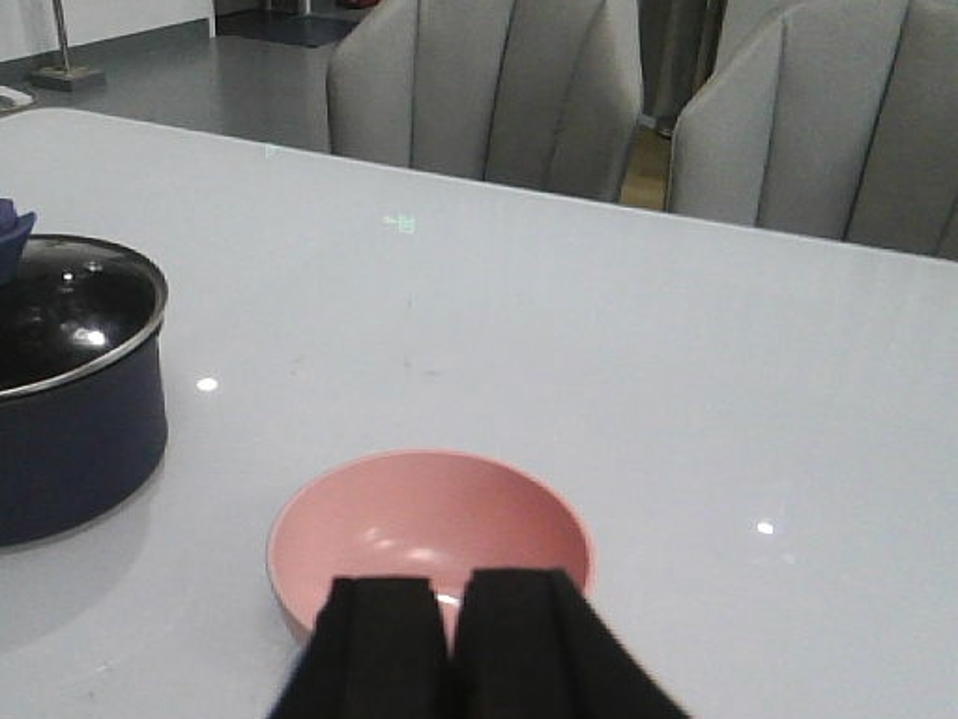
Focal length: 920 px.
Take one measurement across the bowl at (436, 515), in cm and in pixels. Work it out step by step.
Physical size ≈ 13.3 cm
Edge pixels: (267, 547), (587, 539)
Apparent size = √((587 − 267)² + (547 − 539)²) = 320 px
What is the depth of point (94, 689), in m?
0.381
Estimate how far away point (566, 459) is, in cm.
53.6
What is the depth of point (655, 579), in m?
0.451
